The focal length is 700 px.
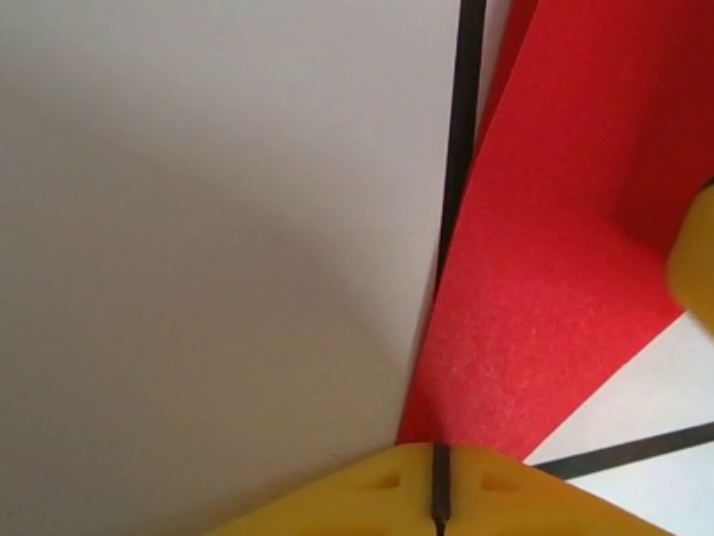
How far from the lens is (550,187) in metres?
0.09

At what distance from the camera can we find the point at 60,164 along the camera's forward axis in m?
0.07

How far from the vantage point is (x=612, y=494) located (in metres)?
0.12

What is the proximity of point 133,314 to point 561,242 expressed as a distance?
0.06m

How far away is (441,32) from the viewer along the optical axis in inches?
3.28

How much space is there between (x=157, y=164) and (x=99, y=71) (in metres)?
0.01

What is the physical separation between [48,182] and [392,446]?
0.171 feet

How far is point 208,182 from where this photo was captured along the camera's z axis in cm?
7.5

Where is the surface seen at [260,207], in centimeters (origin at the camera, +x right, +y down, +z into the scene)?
(-1.0, -0.7, 7.8)

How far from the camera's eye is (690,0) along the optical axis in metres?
0.10

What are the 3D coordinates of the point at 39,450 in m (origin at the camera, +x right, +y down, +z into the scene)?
(-0.031, 0.018, 0.073)

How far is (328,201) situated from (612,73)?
4.7 cm

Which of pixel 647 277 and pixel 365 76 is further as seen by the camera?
pixel 647 277

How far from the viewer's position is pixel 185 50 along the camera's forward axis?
7.1 cm

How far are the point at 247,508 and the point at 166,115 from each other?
4.6 centimetres

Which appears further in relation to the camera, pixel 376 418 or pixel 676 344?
pixel 676 344

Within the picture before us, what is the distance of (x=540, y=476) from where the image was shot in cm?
8.0

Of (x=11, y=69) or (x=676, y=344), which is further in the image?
(x=676, y=344)

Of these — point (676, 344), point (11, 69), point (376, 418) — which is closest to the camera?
point (11, 69)

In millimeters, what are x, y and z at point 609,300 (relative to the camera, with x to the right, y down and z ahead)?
(38, 5, 104)

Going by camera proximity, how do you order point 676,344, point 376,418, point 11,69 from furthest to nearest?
point 676,344, point 376,418, point 11,69

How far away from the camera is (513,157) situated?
91 millimetres

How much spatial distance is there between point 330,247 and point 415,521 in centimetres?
3.1
